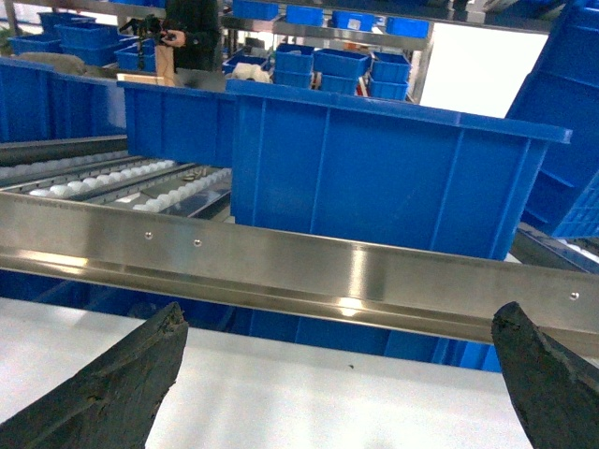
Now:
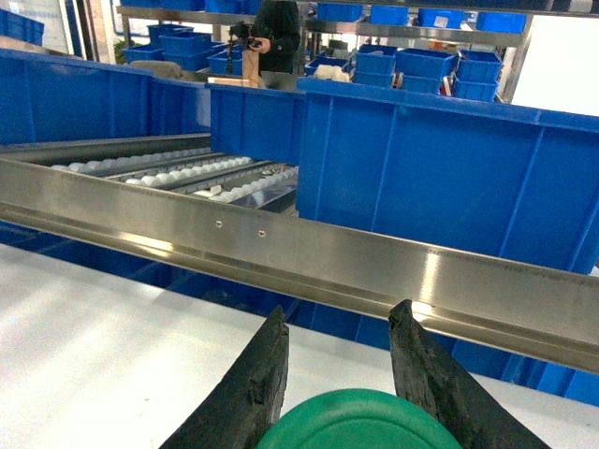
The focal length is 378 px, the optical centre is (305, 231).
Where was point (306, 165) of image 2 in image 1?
[240, 168]
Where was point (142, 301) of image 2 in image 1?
[62, 327]
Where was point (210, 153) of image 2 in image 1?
[127, 157]
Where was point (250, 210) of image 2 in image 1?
[182, 218]
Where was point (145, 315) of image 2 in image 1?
[66, 342]
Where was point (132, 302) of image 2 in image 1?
[49, 329]
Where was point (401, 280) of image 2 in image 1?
[341, 279]
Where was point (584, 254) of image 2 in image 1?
[501, 242]
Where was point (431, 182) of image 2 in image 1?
[365, 183]
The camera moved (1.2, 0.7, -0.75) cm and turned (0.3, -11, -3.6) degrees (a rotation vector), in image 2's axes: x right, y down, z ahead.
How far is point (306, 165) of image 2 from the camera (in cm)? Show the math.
Same point in image 1: (240, 168)
Lens distortion: small
With the camera's turn undone = (240, 168) rotated by (-0.3, 11, 3.6) degrees = (317, 169)
Disparity in x = 317 − 306 = 11 px
Pixels from centre = 317 − 305 = 12 px
Depth = (focal length × move right − pixels from centre × move ahead) ÷ disparity = (378 × 1.2 − 12 × (-0.75)) ÷ 11 = (453.6 − (-9)) ÷ 11 = 462.6 ÷ 11 = 42.1 cm
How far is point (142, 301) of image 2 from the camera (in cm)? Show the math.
Same point in image 1: (62, 327)
Lens distortion: small
With the camera's turn undone = (62, 327) rotated by (-0.3, 11, 3.6) degrees = (149, 308)
Disparity in x = 149 − 142 = 7 px, too small to triangulate
Depth by eye ≈ 54.6 cm
